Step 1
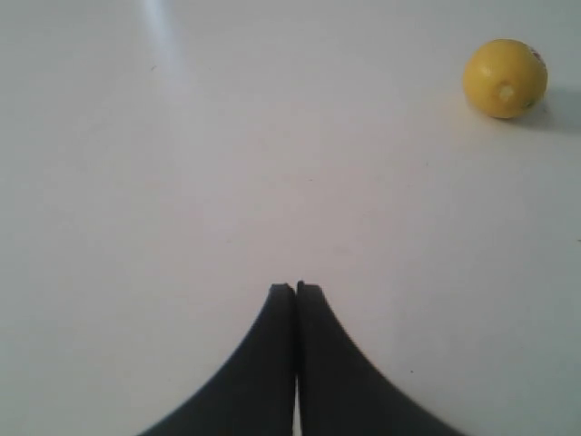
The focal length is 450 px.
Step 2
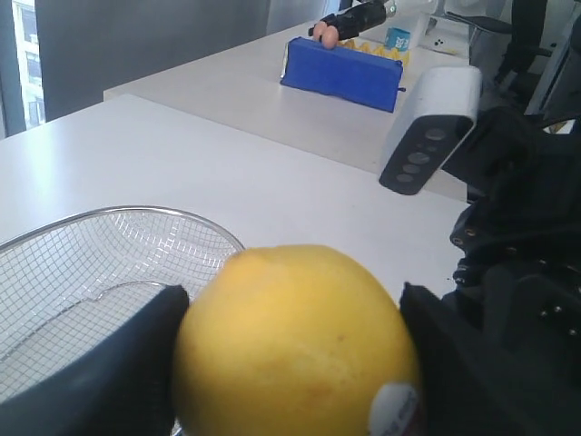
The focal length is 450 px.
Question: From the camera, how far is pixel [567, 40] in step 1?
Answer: 44.3 centimetres

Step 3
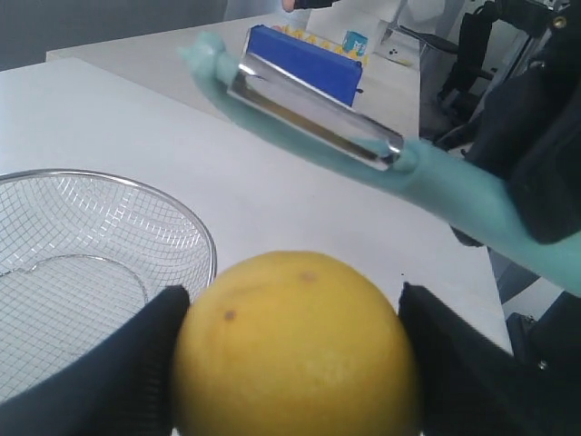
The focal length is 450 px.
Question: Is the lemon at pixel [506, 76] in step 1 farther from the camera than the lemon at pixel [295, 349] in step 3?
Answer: Yep

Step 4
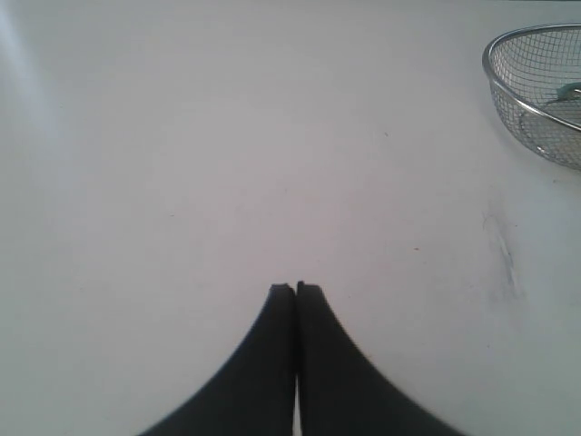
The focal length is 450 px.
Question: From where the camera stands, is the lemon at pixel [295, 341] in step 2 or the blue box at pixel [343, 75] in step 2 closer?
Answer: The lemon

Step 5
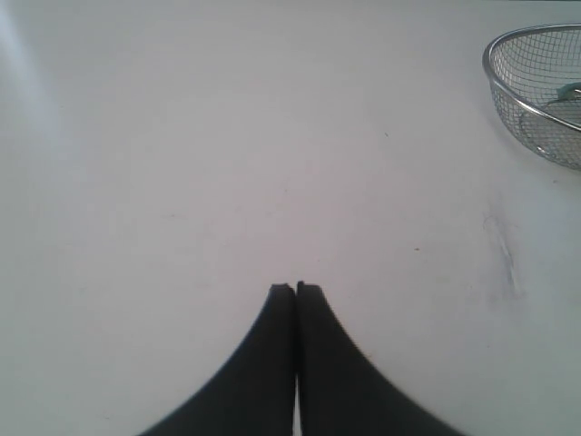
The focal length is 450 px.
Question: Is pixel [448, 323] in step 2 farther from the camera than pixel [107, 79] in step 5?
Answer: Nope

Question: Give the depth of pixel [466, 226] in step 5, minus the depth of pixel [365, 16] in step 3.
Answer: -131.1 centimetres

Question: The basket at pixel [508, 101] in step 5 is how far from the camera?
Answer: 35.4 centimetres

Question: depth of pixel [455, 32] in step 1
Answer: 47.2 centimetres

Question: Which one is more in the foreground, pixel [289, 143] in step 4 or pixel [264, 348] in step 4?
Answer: Pixel [264, 348] in step 4

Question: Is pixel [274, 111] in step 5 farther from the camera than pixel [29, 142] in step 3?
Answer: Nope

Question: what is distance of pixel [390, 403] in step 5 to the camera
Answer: 6.7 centimetres

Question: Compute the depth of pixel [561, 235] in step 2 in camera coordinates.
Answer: 19.3 centimetres

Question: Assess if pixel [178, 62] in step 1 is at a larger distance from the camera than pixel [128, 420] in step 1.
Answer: Yep

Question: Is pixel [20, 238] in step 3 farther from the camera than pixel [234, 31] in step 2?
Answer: Nope

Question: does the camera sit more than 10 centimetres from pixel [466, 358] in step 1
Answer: Yep

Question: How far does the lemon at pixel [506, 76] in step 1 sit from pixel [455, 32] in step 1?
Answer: 16.1 centimetres

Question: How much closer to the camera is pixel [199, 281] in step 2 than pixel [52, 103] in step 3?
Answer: 20.2 centimetres

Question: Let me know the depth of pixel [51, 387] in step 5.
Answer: 23.6 centimetres

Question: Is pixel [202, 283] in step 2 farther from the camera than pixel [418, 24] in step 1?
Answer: Nope

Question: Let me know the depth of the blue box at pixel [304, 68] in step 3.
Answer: 102.2 centimetres

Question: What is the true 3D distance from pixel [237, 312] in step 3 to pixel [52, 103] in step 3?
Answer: 62.3 centimetres

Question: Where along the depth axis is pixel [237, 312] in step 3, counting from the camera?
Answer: 9.3 centimetres

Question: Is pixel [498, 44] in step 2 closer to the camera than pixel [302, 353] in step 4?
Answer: Nope

